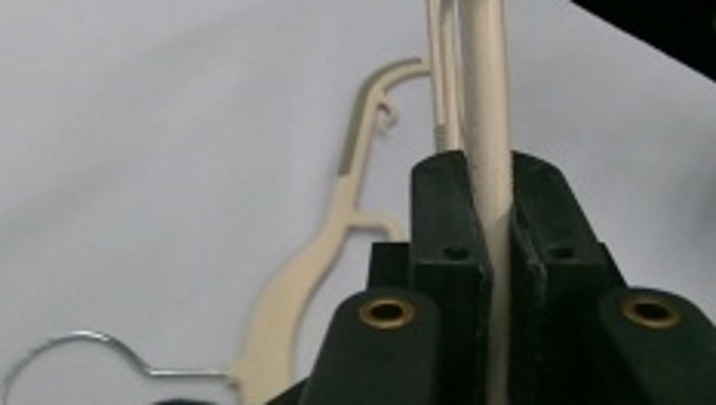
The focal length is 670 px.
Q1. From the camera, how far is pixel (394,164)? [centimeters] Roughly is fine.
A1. 35 centimeters

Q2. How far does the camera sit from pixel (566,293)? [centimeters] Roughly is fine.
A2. 8 centimeters

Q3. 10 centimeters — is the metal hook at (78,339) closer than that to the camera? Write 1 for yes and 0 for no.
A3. 0

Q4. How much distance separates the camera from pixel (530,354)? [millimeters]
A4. 80 millimeters

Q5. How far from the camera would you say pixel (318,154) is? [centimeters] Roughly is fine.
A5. 35 centimeters

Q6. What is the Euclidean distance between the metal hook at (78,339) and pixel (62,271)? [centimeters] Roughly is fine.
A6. 3 centimeters

